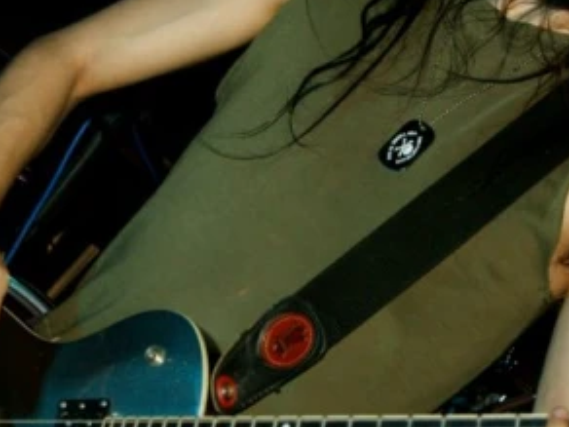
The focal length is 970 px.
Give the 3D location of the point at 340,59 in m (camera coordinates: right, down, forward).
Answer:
(0.13, -0.37, 2.36)

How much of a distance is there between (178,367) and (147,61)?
967 mm

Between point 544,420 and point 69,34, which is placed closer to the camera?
point 544,420

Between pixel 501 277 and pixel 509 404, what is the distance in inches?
54.6

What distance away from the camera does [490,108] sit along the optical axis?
2.28m

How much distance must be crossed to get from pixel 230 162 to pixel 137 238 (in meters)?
0.29

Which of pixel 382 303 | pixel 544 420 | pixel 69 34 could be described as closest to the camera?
pixel 544 420

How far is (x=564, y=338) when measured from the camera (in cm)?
209

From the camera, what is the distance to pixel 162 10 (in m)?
2.56

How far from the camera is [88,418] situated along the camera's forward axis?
199cm

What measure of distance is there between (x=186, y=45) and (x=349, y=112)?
20.5 inches

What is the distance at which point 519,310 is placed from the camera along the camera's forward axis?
2200 mm

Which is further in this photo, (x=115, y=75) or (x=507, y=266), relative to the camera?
(x=115, y=75)

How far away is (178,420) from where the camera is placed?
1.92 metres

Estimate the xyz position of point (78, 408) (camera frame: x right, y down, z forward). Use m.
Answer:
(-0.43, 0.41, 2.01)

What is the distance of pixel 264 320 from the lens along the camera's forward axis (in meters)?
2.07

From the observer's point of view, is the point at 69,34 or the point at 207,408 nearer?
the point at 207,408

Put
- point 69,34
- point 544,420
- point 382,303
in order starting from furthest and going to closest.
point 69,34
point 382,303
point 544,420

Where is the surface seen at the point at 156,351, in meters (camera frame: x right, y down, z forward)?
(-0.26, 0.28, 1.97)

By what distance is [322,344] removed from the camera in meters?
2.06

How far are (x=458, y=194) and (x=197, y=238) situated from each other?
60cm

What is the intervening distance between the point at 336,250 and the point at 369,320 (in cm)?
17

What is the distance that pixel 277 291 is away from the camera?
2.14 m
